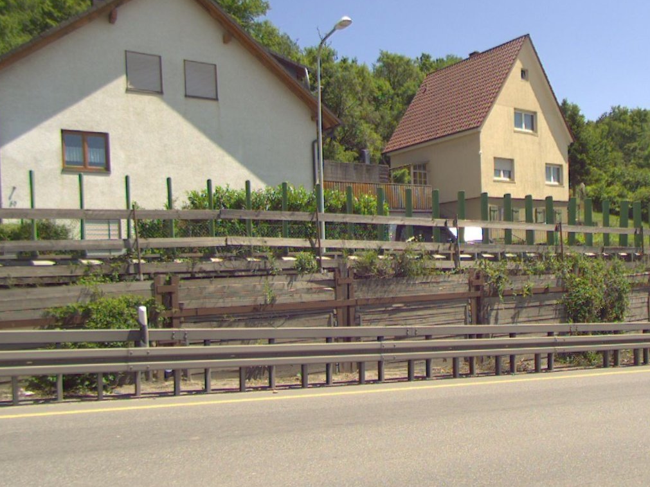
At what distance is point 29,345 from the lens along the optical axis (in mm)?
8285

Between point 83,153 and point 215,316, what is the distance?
13680 millimetres

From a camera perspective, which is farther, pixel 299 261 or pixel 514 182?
pixel 514 182

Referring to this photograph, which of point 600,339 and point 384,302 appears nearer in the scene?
point 384,302

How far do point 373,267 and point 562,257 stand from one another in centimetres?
506

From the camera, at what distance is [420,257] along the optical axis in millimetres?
12251

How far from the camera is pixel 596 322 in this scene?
13.1m

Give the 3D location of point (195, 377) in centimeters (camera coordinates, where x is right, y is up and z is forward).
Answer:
(-202, -204, 1004)

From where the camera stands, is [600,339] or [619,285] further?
[619,285]

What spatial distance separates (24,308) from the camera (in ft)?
30.0

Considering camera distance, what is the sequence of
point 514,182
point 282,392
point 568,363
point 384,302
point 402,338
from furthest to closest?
point 514,182, point 568,363, point 384,302, point 402,338, point 282,392

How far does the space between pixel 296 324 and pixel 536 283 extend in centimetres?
604

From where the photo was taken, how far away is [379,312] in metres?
11.6

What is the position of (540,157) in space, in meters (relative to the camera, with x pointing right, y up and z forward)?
(12.28, 4.70, 35.65)

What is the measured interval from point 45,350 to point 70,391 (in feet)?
2.63

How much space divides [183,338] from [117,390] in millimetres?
1305

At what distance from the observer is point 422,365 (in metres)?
11.2

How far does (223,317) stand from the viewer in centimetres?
1037

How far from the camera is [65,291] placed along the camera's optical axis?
9401 mm

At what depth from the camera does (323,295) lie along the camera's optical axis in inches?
437

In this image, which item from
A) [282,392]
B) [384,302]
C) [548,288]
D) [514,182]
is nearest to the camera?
[282,392]

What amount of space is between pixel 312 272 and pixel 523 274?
504cm

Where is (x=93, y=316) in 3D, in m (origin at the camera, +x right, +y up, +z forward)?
(-3.35, -1.02, 9.40)
